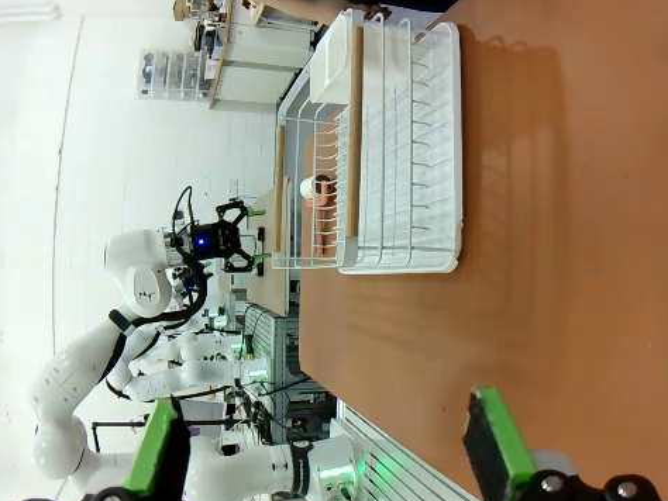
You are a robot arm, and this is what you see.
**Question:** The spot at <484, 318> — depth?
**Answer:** approximately 22.2 inches

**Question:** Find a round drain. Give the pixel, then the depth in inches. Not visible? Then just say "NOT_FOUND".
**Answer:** NOT_FOUND

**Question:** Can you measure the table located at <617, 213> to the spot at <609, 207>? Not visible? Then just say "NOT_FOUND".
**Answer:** approximately 0.4 inches

